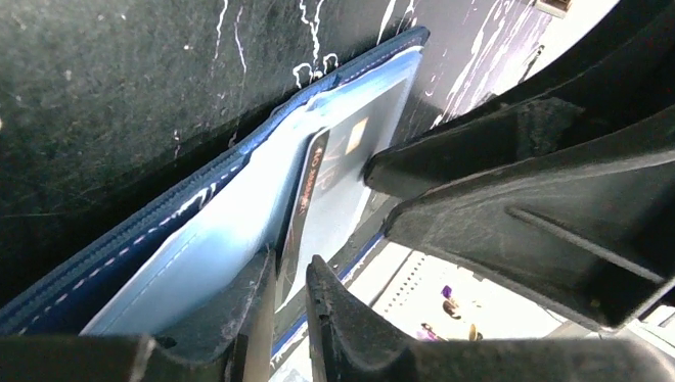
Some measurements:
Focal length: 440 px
The camera depth at the spot at column 371, row 79 is 13.3 centimetres.
From the viewpoint of this photo, the spot at column 629, row 234 is 14.4 centimetres away.
From the spot at column 629, row 234 to the spot at column 371, row 79 it is 9.3 centimetres.
As the crow flies, the spot at column 395, row 235 to the spot at column 238, row 281 is 5.2 centimetres.
Looking through the camera, the spot at column 395, row 235 is about 13.7 centimetres away.
